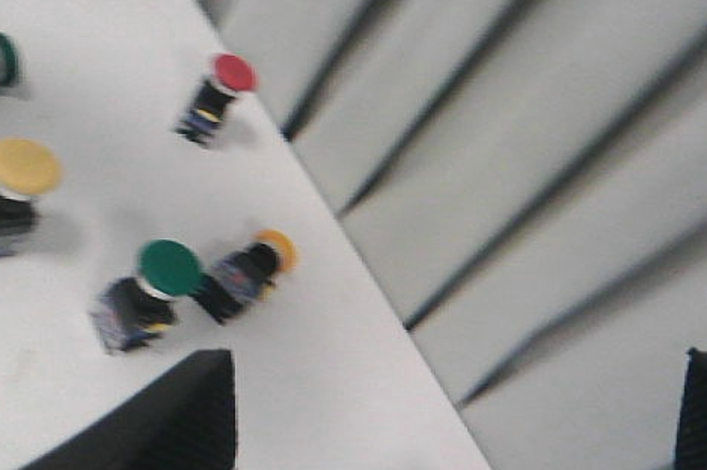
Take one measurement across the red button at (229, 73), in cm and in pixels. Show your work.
Actual span ≈ 3.3 cm
Edges: (214, 73), (254, 73)
Span in the image = 254 − 214 = 40 px
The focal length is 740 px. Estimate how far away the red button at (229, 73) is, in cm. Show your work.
Depth = focal length × actual span ÷ span in the image = 740 × 3.3 ÷ 40 = 61.0 cm
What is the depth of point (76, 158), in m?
0.542
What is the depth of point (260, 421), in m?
0.518
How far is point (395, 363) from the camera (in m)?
0.646
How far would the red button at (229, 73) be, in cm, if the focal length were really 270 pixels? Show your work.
Depth = focal length × actual span ÷ span in the image = 270 × 3.3 ÷ 40 = 22.3 cm
